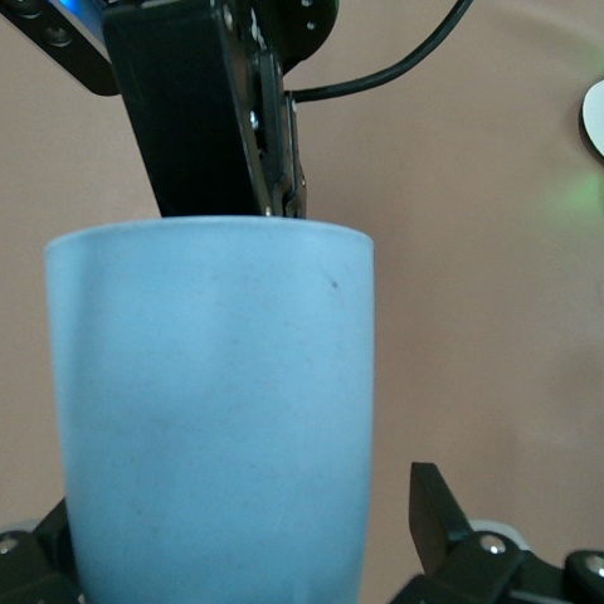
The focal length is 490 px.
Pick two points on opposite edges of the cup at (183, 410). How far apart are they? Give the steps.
Physical size ≈ 6.8 cm
Opposite edges: (57, 410), (371, 410)
Size in the image = 371 - 57 = 314 px
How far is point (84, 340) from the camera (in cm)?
9.4
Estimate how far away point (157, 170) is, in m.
0.134
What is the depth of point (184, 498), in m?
0.091
